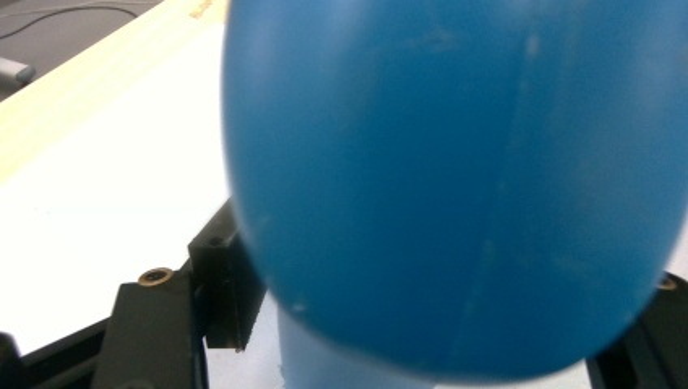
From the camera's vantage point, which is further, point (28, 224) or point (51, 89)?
point (51, 89)

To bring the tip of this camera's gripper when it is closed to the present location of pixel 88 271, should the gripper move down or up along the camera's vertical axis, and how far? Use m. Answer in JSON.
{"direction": "down", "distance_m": 0.032}

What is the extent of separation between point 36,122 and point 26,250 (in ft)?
0.42

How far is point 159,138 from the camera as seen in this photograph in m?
0.23

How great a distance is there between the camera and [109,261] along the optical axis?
18.2 centimetres

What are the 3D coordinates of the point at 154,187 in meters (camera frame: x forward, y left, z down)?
(0.212, 0.114, -0.005)

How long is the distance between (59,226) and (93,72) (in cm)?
17.1

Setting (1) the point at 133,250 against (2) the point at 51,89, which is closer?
(1) the point at 133,250

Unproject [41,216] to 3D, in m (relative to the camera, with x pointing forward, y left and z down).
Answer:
(0.194, 0.168, 0.012)

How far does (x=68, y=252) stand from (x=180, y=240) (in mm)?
56

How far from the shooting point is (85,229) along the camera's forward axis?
0.19 m

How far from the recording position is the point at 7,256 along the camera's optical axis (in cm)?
17.9

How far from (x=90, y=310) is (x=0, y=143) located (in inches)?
6.51

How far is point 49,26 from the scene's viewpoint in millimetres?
1400

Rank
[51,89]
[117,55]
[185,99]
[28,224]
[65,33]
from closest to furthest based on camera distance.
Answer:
1. [28,224]
2. [185,99]
3. [51,89]
4. [117,55]
5. [65,33]

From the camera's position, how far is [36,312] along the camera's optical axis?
0.17 m

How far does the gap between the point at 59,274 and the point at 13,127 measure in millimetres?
152

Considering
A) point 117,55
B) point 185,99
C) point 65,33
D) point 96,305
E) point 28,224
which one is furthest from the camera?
point 65,33

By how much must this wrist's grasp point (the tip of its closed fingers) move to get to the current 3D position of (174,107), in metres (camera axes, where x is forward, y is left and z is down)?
(0.139, 0.132, -0.070)

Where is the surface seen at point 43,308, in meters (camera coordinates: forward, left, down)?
(0.166, 0.143, 0.054)

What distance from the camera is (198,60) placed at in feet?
0.95

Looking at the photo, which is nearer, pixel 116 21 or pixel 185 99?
pixel 185 99

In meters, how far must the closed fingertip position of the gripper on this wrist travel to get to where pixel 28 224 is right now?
0.20

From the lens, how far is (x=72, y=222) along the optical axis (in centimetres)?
19.3

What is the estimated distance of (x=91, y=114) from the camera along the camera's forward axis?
24.4 cm

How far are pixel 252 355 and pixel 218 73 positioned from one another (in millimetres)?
216
